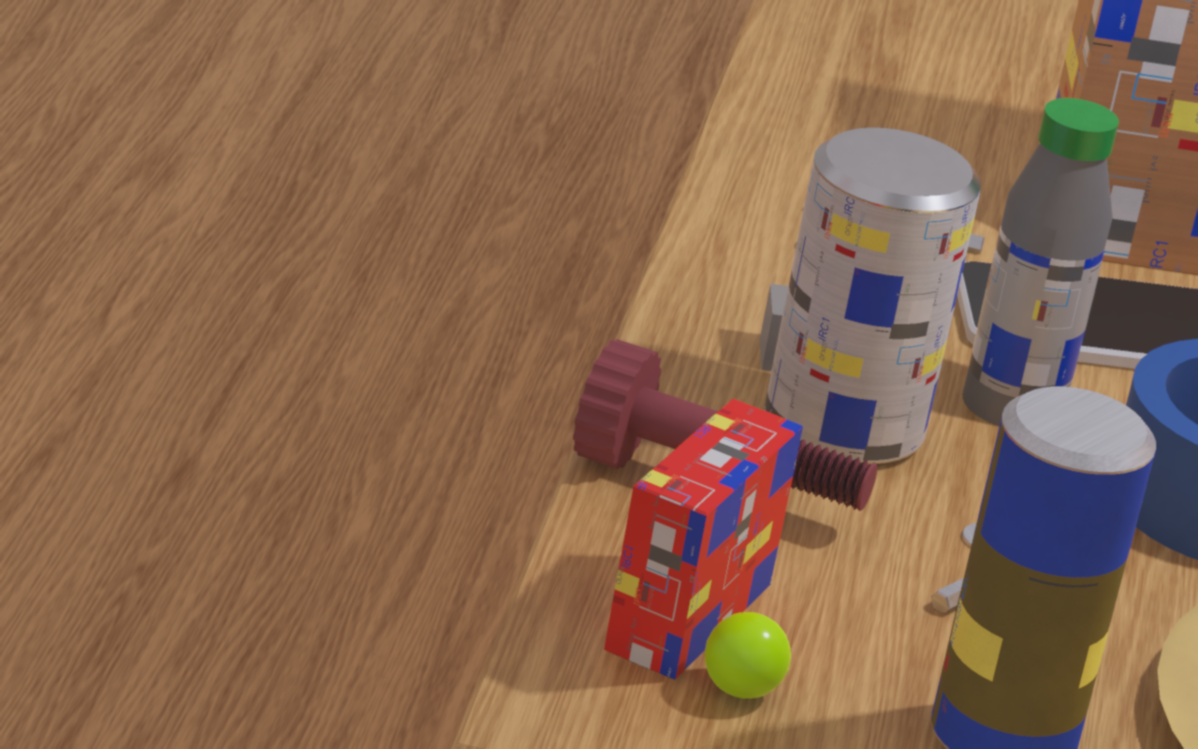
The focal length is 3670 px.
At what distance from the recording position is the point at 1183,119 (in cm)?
162.2

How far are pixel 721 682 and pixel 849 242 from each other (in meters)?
0.205

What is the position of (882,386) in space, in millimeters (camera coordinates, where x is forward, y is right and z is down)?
(1442, 111, 5)

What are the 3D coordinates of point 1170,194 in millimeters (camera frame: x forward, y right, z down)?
(1640, 255, -80)

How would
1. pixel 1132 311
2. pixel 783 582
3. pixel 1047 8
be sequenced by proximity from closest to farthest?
pixel 783 582 → pixel 1132 311 → pixel 1047 8

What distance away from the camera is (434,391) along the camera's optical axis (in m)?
2.751

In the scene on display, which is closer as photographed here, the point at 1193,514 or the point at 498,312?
the point at 1193,514

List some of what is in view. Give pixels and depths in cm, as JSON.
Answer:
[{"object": "can", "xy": [872, 291], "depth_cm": 142.1}, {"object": "bottle", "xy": [1044, 261], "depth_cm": 147.2}]

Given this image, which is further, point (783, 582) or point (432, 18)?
point (432, 18)

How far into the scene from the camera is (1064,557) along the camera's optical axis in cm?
124.1

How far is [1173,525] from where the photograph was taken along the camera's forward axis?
1.441m

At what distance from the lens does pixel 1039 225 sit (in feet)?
4.811

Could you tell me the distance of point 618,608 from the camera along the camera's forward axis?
1.312 m

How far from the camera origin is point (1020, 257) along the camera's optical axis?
147.7cm

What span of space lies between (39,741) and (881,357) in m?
1.006

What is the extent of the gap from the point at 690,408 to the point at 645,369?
23mm

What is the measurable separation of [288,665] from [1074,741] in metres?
1.181

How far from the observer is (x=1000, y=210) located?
1.688 metres
